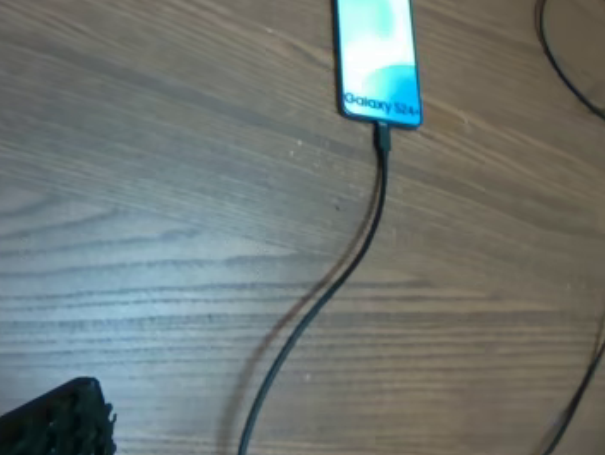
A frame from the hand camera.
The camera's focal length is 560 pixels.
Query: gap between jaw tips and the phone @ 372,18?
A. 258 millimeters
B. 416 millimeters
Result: B
